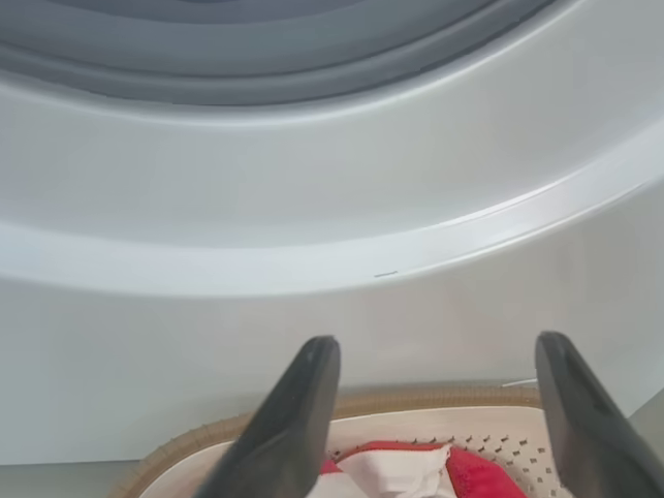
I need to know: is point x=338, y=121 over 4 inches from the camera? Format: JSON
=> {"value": true}
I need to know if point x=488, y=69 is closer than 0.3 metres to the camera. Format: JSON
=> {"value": true}
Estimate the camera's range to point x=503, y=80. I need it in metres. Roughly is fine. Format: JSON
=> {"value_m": 0.18}
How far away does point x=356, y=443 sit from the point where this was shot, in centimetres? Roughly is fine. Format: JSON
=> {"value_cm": 33}
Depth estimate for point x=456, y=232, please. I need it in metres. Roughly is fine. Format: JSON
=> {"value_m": 0.23}
